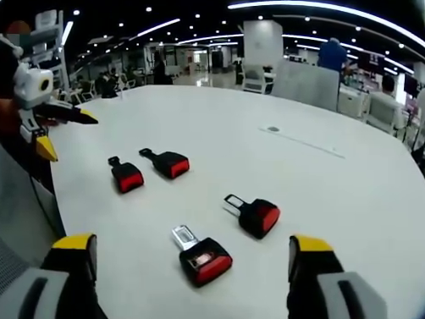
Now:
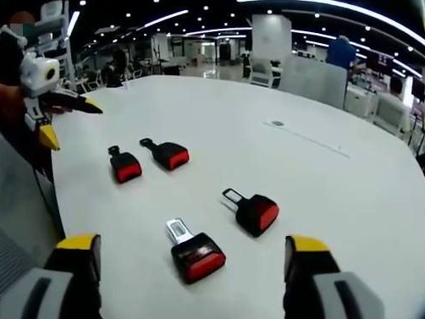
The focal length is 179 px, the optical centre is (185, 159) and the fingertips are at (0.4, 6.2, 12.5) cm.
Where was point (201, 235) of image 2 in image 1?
[207, 240]
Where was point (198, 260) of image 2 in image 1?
[206, 263]
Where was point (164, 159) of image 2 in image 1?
[165, 168]
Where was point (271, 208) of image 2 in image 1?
[272, 211]
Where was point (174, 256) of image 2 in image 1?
[183, 262]
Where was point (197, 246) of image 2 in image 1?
[205, 251]
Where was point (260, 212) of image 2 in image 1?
[262, 215]
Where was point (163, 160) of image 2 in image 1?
[164, 169]
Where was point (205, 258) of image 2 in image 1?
[213, 261]
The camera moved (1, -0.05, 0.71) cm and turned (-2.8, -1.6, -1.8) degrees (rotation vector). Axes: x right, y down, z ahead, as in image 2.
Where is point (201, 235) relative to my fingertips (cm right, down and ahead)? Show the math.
Same point in image 1: (207, 240)
Lens distortion: small
With the camera's turn undone = (207, 240) rotated by (2.8, 1.6, 1.8) degrees = (209, 231)
Disparity in x = 209 - 201 = 8 px, too small to triangulate
Depth by eye: about 19.4 cm
Right of the camera: about 1.8 cm
Down from the camera: about 8.9 cm
From the fingertips = (right, down, depth) - fingertips = (1.8, 8.9, 19.4) - (0.4, 6.2, 12.5) = (1.4, 2.7, 6.9) cm
Between the fingers? no
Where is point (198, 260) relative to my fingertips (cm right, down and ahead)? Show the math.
Same point in image 1: (206, 263)
Lens distortion: too large to triangulate
Depth by eye: about 16.6 cm
Right of the camera: about 1.3 cm
Down from the camera: about 10.6 cm
From the fingertips = (right, down, depth) - fingertips = (1.3, 10.6, 16.6) - (0.4, 6.2, 12.5) = (0.9, 4.4, 4.1) cm
Between the fingers? no
